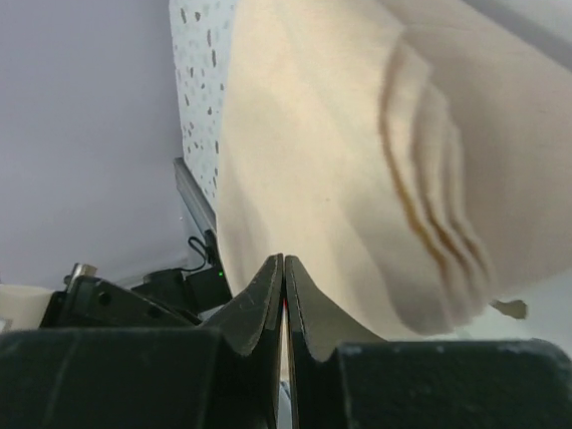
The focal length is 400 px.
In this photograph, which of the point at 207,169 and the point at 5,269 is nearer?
the point at 207,169

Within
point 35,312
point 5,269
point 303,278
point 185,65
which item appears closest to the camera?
point 303,278

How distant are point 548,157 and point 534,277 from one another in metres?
0.05

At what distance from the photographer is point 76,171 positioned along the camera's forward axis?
0.70 metres

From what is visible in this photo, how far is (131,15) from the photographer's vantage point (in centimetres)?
58.6

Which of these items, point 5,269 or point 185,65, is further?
point 5,269

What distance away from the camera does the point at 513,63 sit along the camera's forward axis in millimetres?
139

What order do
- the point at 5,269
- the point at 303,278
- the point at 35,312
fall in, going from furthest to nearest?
the point at 5,269, the point at 35,312, the point at 303,278

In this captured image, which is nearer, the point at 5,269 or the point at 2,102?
the point at 2,102

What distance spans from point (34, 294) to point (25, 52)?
500mm

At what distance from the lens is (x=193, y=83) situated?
21.89 inches

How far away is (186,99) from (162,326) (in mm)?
454

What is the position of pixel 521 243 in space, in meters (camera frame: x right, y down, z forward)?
(0.090, 0.011, 0.149)

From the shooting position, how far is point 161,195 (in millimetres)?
822

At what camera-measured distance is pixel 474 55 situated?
14.4 cm

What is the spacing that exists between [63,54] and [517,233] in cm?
64.5

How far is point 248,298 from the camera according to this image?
3.87 inches

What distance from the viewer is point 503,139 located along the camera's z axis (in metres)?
0.14

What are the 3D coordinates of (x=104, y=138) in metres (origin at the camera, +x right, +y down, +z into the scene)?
(-0.317, -0.132, 0.687)

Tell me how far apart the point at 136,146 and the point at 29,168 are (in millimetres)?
178

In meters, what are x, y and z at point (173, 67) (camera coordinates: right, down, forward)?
(-0.190, -0.248, 0.663)

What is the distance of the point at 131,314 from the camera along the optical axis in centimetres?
23.0

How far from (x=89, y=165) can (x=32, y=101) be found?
143mm
